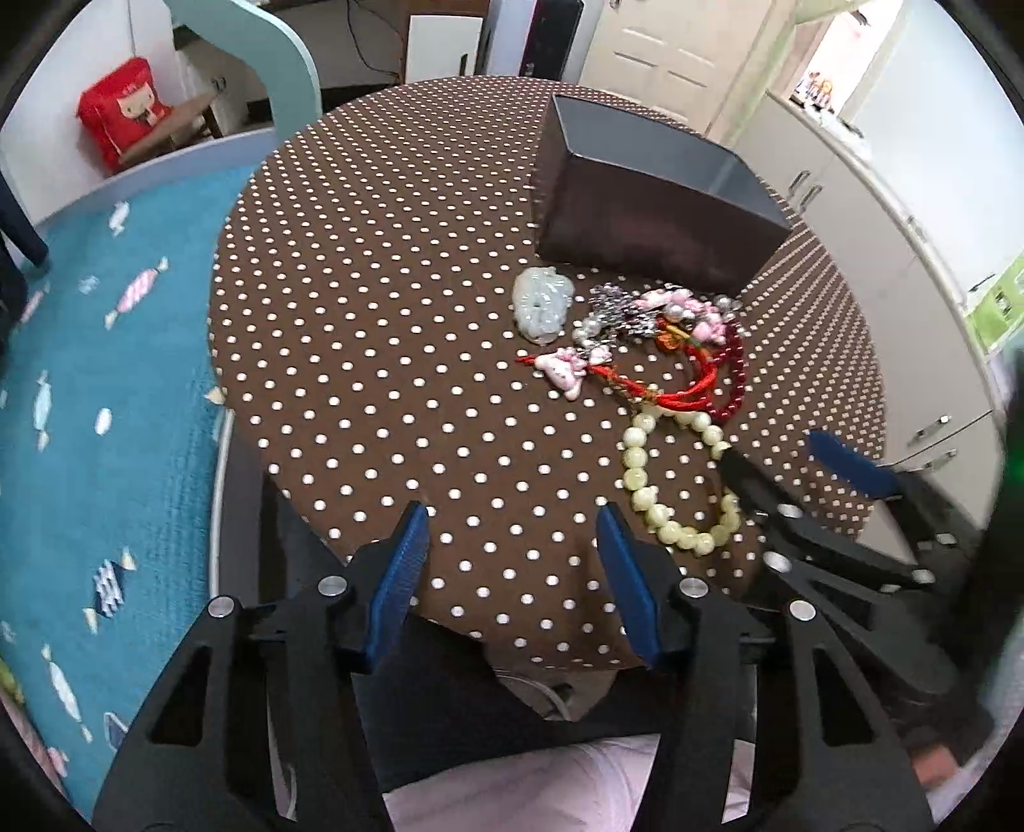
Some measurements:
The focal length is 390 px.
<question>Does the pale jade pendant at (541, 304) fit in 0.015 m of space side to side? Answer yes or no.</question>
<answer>no</answer>
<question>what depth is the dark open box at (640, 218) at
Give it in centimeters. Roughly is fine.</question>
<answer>about 18 cm</answer>
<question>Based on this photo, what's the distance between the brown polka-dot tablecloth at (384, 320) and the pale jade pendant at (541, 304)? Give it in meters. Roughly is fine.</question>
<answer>about 0.08 m</answer>
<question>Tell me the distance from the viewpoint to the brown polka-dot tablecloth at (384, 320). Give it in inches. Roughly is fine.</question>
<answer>about 7 in</answer>
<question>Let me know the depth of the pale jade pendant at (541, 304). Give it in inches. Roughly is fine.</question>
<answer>about 7 in</answer>
